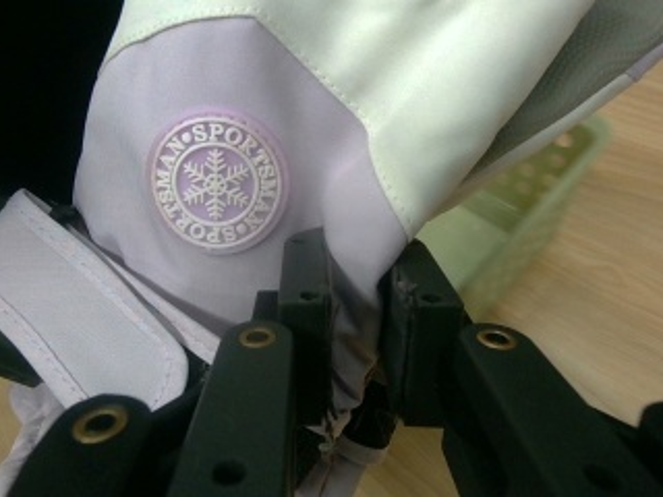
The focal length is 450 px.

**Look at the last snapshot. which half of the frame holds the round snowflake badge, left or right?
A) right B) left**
B

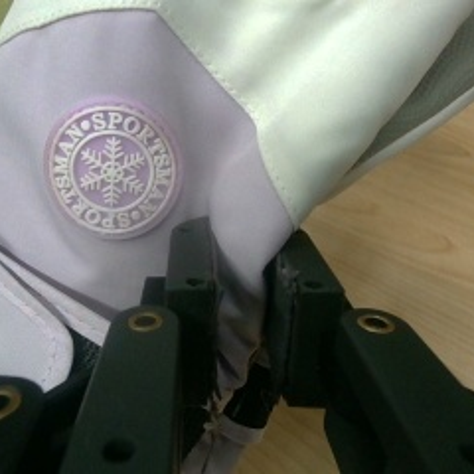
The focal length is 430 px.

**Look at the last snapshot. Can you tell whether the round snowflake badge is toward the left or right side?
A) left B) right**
A

